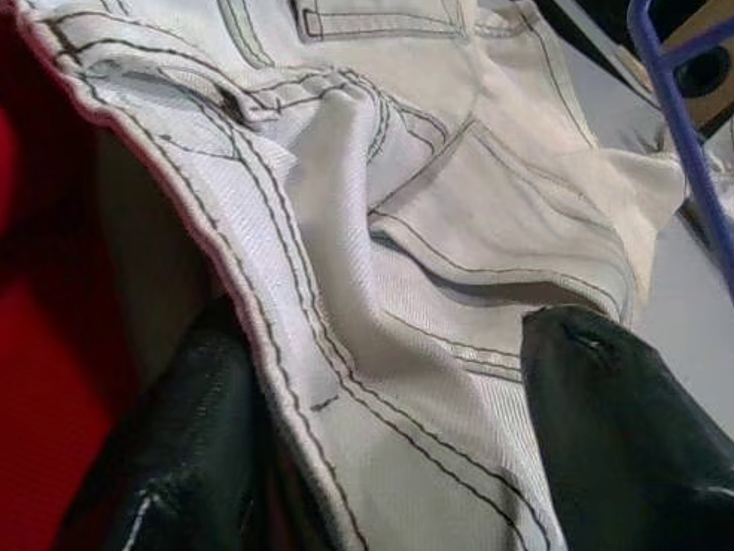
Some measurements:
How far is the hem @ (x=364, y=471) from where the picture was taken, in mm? Roughly 81 millimetres.
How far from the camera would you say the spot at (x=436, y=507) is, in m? Close to 0.083 metres.
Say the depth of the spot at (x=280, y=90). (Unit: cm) Roughly 13.6 centimetres.
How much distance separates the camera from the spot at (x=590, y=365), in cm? Approximately 7.8 centimetres.
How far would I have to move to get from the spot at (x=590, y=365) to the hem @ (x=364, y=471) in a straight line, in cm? roughly 3.3 centimetres
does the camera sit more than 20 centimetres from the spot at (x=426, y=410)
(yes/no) no
